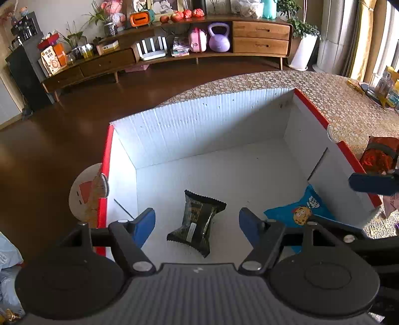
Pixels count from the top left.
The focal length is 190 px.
depth to the black snack packet at (x=196, y=222)	9in
measured depth of the dark wooden floor at (x=50, y=130)	53in
closer: the long sideboard at (x=261, y=37) or the blue cookie packet at (x=301, y=213)	the blue cookie packet
the surface at (x=91, y=94) observed depth	62in
